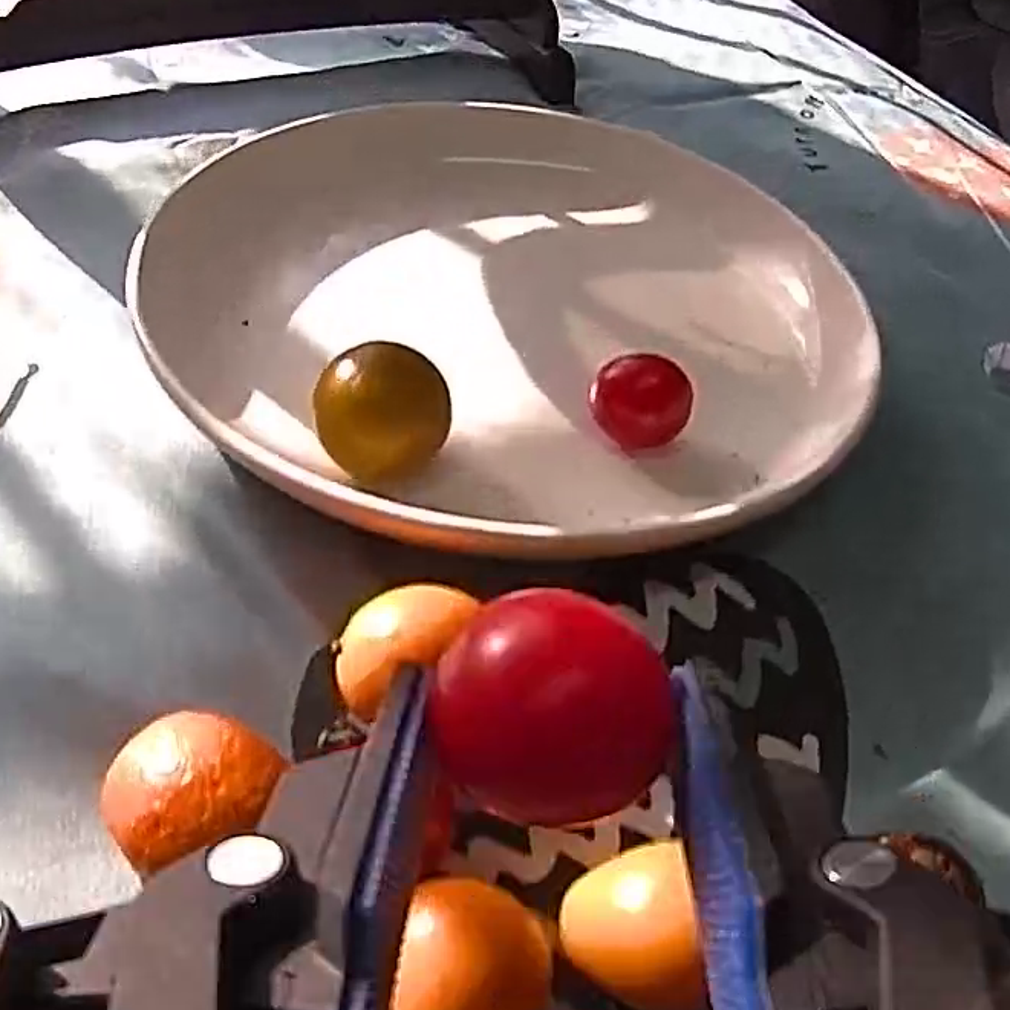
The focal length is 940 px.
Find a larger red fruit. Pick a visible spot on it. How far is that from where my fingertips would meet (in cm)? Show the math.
Where the fingertips would meet: pixel (546, 692), depth ≈ 13.1 cm
Larger red fruit: pixel (551, 715), depth ≈ 11.0 cm
Ahead = object depth - fingertip depth = 11.0 - 13.1 = -2.1 cm
Right of the fingertips ≈ 0.1 cm
Down from the fingertips ≈ -0.3 cm
Total distance = sqrt(ahead^2 + right^2 + down^2) = sqrt((-2.1)^2 + 0.1^2 + (-0.3)^2) = 2.1 cm
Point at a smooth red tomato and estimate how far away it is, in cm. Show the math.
Pixel: (637, 397)
Edge pixels: (589, 402), (692, 402)
Size in the image = 692 - 589 = 103 px
Physical size ≈ 3.1 cm
Depth = focal length * physical size / size in the image = 940 * 3.1 / 103 = 28.3 cm
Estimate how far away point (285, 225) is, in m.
0.350
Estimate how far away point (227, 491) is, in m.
0.263
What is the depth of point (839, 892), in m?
0.075
